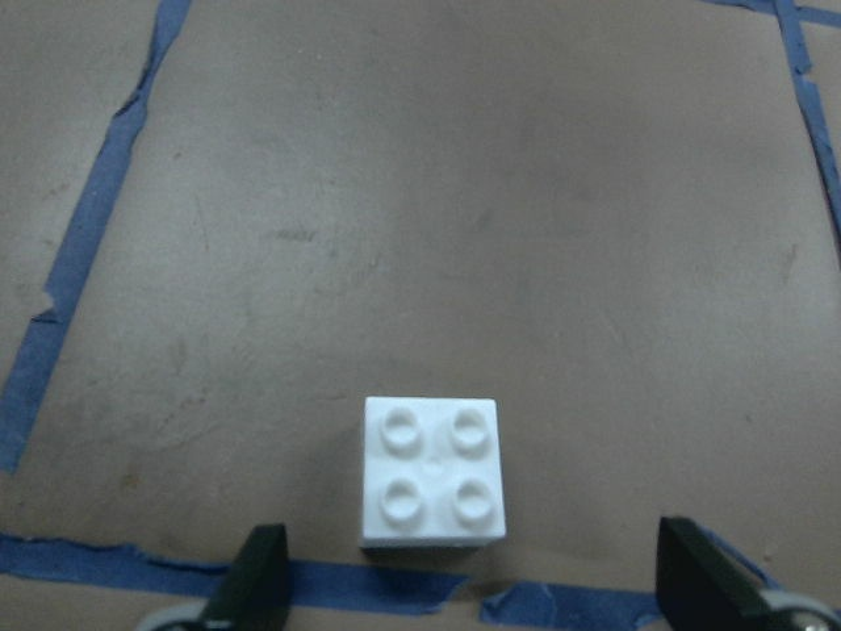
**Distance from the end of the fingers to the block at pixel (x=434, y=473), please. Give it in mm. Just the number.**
33

